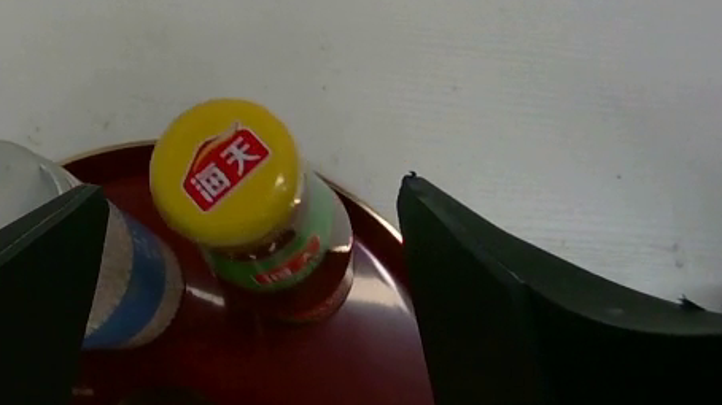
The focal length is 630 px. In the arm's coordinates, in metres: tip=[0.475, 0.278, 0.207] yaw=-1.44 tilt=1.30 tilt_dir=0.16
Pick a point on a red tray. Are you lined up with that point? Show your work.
Red tray: pixel (318, 396)
Where the gripper would land if lowered straight down: (250, 196)
Error right in the image ≈ 0.010 m
Error up in the image ≈ -0.043 m
Image right, in the arm's axes = (cos(yaw), sin(yaw)) = (cos(-1.44), sin(-1.44)) = (0.130, -0.991)
Image up, in the arm's axes = (-sin(yaw), cos(yaw)) = (0.991, 0.130)
Move = error right × image right + error up × image up = 0.010 × (0.130, -0.991) + (-0.043) × (0.991, 0.130) = (-0.041, -0.015) m
New position = tip + move = (0.475, 0.278) + (-0.041, -0.015) = (0.434, 0.263) m
Distance to move = √((-0.041)² + (-0.015)²) = 0.044 m
Lined up (within 0.02 m)? 0.044 ≥ 0.02, so no
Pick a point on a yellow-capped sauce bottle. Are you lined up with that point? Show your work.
Yellow-capped sauce bottle: pixel (226, 170)
Where the gripper would land if lowered straight down: (250, 196)
Error right in the image ≈ -0.004 m
Error up in the image ≈ 0.002 m
Image right, in the arm's axes = (cos(yaw), sin(yaw)) = (cos(-1.44), sin(-1.44)) = (0.130, -0.991)
Image up, in the arm's axes = (-sin(yaw), cos(yaw)) = (0.991, 0.130)
Move = error right × image right + error up × image up = -0.004 × (0.130, -0.991) + 0.002 × (0.991, 0.130) = (0.001, 0.004) m
New position = tip + move = (0.475, 0.278) + (0.001, 0.004) = (0.476, 0.282) m
Distance to move = √(0.001² + 0.004²) = 0.004 m
Lined up (within 0.02 m)? 0.004 < 0.02, so yes
